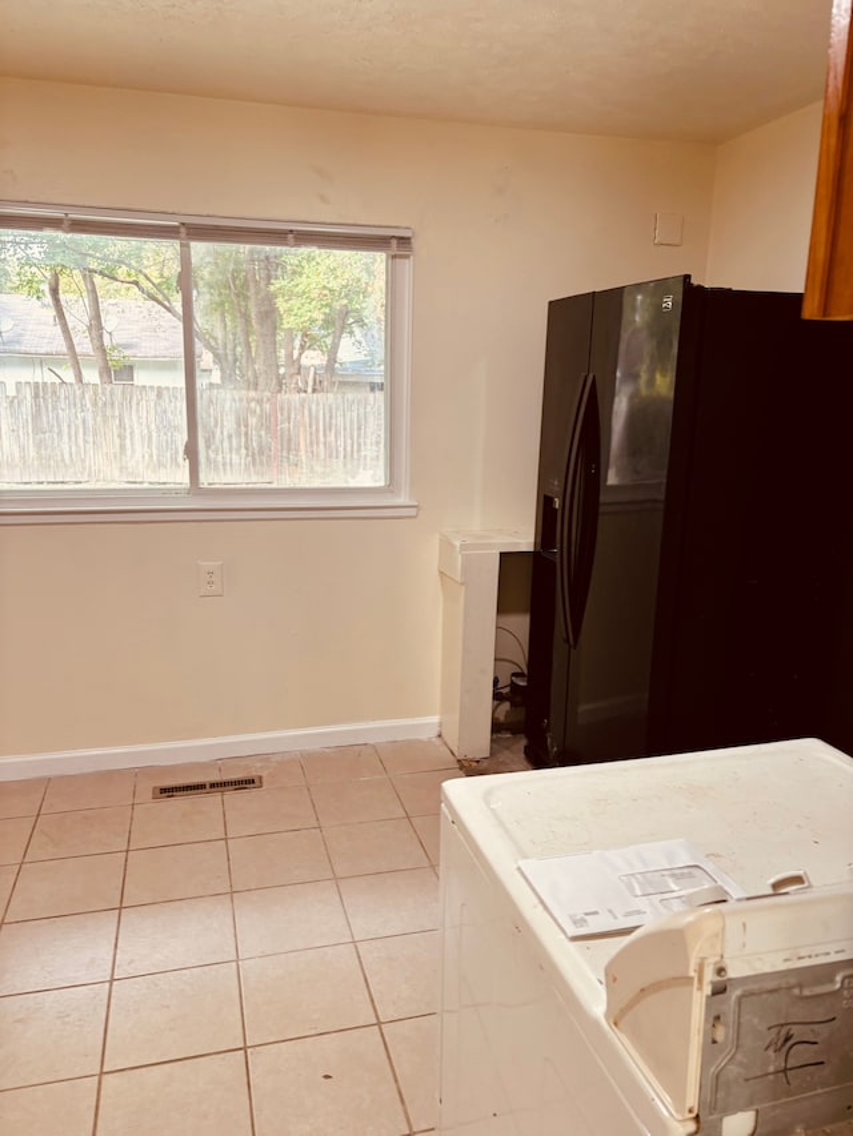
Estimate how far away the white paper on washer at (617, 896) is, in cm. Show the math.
Edges: (543, 907), (733, 881)
Actual size ≈ 24.0 cm
Size in pixels = √((733 − 543)² + (907 − 881)²) = 192 px
Focal length ≈ 820 px
Depth = focal length × actual size ÷ size in pixels = 820 × 24.0 ÷ 192 = 102.5 cm
